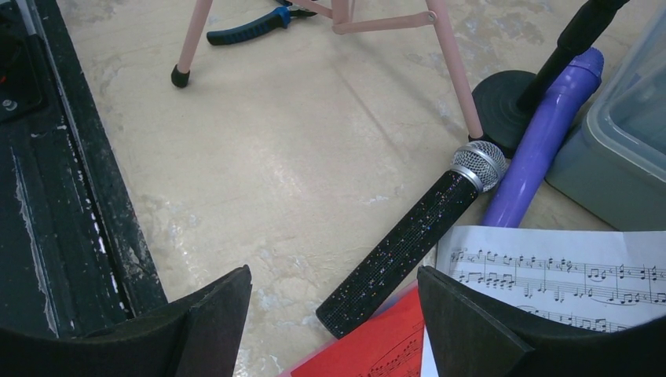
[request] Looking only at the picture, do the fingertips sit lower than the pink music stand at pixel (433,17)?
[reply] Yes.
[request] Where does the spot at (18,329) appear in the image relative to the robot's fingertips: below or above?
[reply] Below.
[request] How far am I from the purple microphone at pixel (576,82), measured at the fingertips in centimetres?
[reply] 32.7 cm.
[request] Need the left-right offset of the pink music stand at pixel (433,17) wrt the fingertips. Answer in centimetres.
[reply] 8.2 cm to the right.
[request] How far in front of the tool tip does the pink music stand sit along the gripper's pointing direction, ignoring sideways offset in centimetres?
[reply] 21.2 cm.
